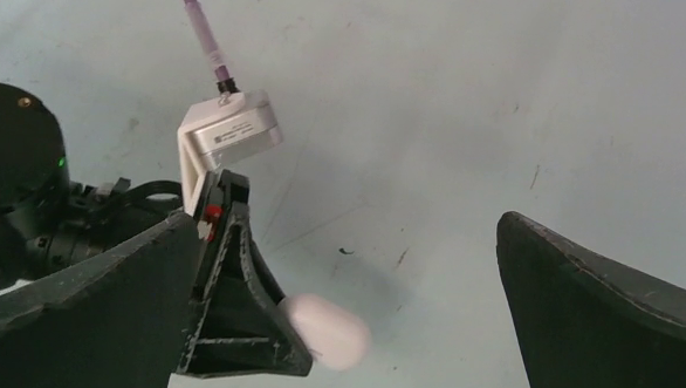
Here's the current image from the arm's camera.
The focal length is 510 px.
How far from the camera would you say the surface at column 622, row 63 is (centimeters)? Approx. 48.2 cm.
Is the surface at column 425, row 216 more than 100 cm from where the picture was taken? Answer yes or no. No.
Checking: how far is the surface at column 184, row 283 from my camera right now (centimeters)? Approx. 13.9 cm.
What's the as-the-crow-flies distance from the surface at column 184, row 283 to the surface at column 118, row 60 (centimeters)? Approx. 44.4 cm.
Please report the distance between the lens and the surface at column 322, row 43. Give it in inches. Approx. 19.9 in.
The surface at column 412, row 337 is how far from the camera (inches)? Approx. 15.5 in.
